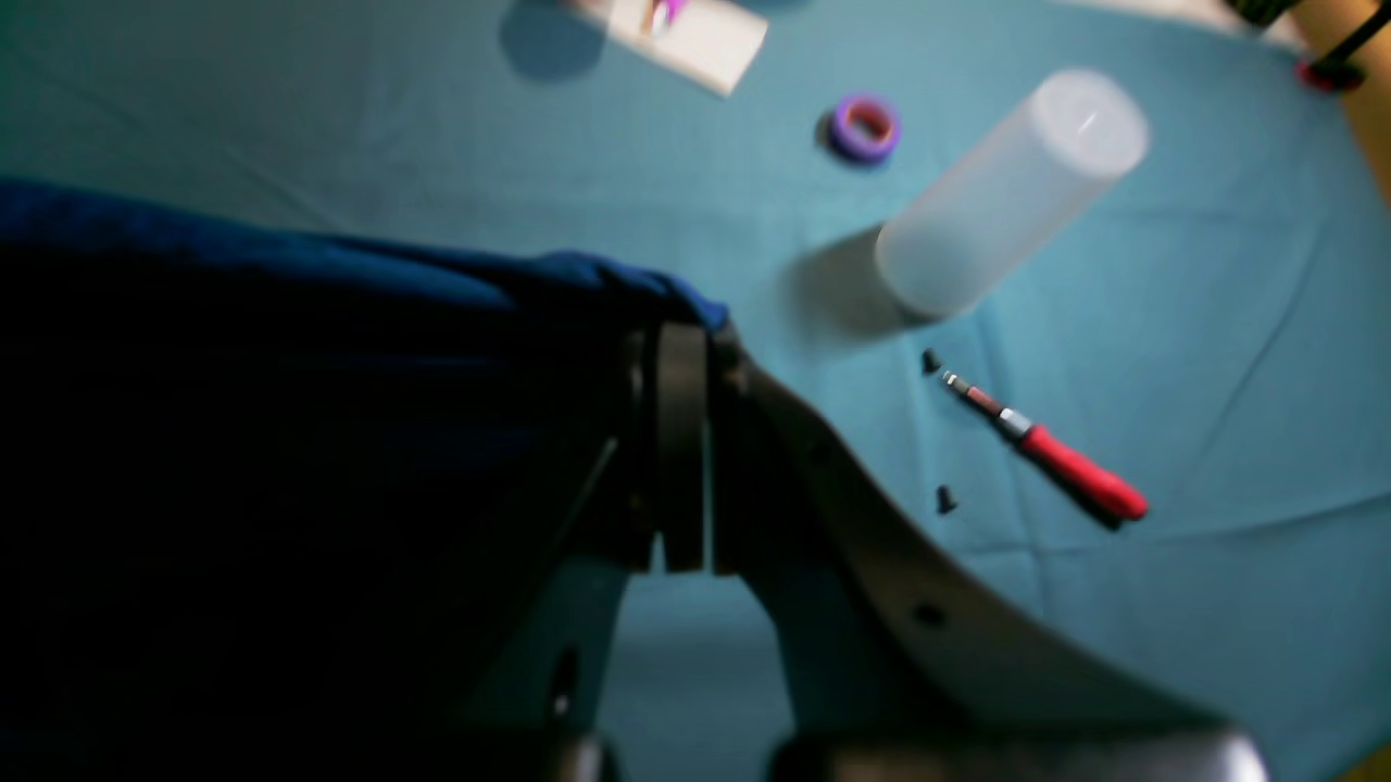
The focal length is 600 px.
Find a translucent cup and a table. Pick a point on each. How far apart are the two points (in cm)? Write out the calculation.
Translucent cup: pixel (1011, 190), depth ~ 29.5 cm
Table: pixel (1195, 326), depth ~ 46.0 cm
Offset across the image ~ 23.7 cm
Depth offset = 46.0 - 29.5 = 16.5 cm
Distance = sqrt(offset across the image**2 + depth offset**2) = sqrt(23.7**2 + 16.5**2) = 28.9 cm
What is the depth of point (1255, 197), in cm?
54.8
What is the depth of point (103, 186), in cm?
30.9
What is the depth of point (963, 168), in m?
0.318
